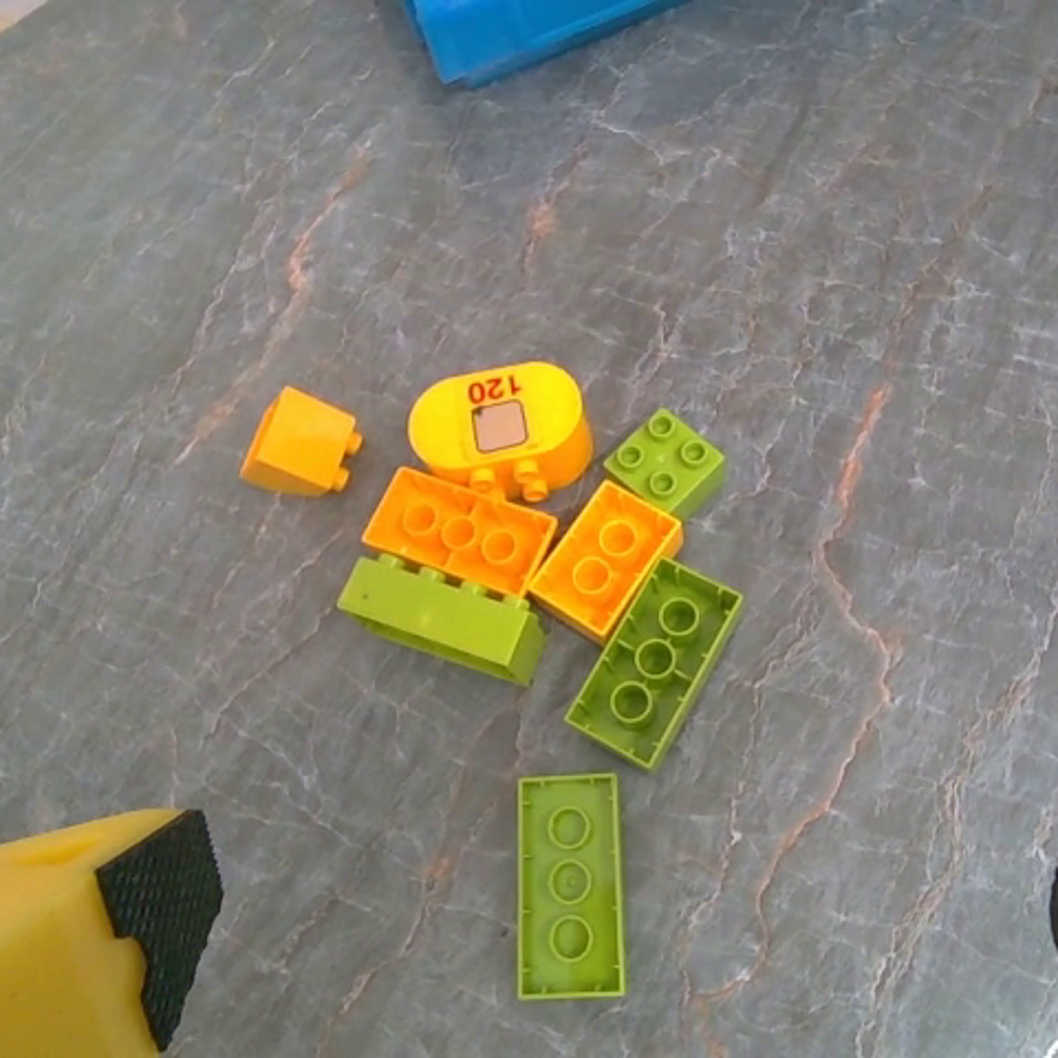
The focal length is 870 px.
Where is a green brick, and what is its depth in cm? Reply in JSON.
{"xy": [569, 814], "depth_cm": 27.6}
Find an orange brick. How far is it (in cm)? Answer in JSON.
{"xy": [490, 541], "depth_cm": 30.4}
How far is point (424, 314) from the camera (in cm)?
37.2
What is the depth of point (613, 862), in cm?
26.5
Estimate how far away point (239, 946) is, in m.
0.280
